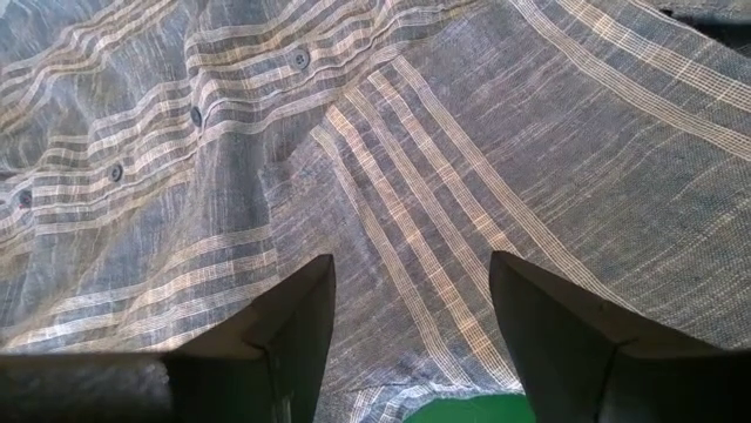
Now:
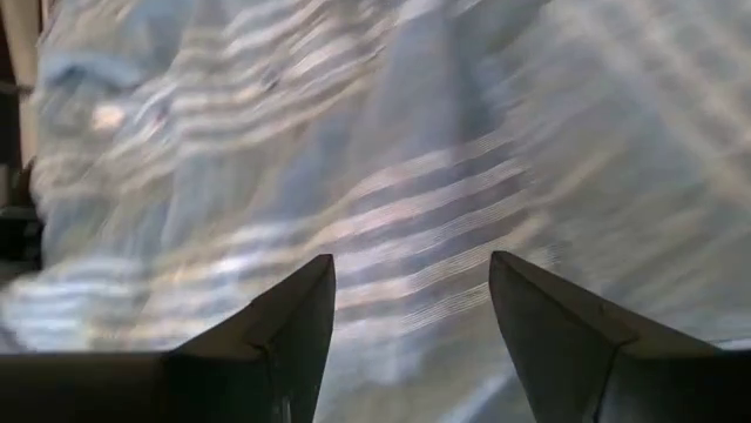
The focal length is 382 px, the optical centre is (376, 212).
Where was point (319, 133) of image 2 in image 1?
[144, 220]
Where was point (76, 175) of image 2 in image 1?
out of view
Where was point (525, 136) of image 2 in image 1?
[277, 228]
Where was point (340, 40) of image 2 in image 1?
[167, 143]
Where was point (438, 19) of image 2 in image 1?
[225, 136]
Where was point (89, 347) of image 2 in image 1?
out of view
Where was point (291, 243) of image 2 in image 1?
[111, 314]
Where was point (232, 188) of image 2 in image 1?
[74, 265]
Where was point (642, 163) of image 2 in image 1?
[346, 250]
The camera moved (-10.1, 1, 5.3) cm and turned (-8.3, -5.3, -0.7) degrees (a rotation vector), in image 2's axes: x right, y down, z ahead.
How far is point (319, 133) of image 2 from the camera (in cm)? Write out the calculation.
Same point in image 1: (144, 220)
Lens distortion: small
Without the rotation = (144, 220) rotated by (8.3, 5.3, 0.7) degrees = (189, 163)
Shift in x = 189 - 319 = -130 px
Pixels from centre = 189 - 376 = -187 px
Depth = (focal length * move right - pixels from centre * move ahead) / shift = (382 * (-10.1) - (-187) * 5.3) / (-130) = (-3858.2 - (-991.1)) / (-130) = -2867.1 / (-130) = 22.1 cm
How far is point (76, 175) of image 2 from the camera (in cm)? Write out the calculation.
Same point in image 1: out of view, so can't triangulate
Depth by eye ≈ 30.2 cm
